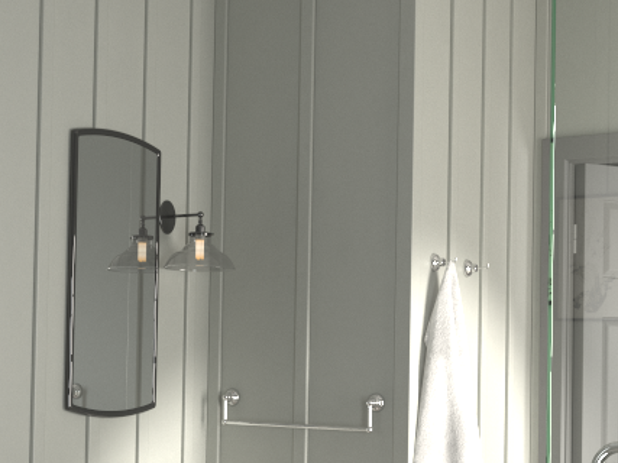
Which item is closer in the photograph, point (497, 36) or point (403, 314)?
point (403, 314)

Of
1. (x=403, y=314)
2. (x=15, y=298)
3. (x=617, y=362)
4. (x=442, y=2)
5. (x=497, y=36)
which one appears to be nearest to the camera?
(x=617, y=362)

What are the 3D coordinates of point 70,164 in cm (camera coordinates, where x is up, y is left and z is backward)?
(20, 71, -378)

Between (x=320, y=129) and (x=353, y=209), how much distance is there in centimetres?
30

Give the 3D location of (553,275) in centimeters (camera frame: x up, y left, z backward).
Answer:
(-6, -34, -181)

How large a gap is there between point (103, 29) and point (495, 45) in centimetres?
146

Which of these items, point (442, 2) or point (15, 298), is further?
point (442, 2)

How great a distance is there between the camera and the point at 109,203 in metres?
3.90

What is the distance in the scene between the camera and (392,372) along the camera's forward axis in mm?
3987

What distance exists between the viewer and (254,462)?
13.8ft

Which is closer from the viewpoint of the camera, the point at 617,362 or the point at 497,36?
the point at 617,362

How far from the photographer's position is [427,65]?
164 inches

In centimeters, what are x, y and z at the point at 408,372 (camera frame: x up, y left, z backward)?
(-44, -31, -395)

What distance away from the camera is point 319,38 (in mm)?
4251

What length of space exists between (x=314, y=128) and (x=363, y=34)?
0.34 meters

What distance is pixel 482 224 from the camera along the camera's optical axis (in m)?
4.46

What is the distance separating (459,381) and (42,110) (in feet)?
4.97

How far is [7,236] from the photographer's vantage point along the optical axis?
3.54 metres

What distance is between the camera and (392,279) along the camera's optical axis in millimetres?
4020

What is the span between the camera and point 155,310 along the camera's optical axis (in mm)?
4065

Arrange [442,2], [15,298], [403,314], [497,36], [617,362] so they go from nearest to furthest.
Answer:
1. [617,362]
2. [15,298]
3. [403,314]
4. [442,2]
5. [497,36]

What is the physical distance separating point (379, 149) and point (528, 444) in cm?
140

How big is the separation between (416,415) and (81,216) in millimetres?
1198
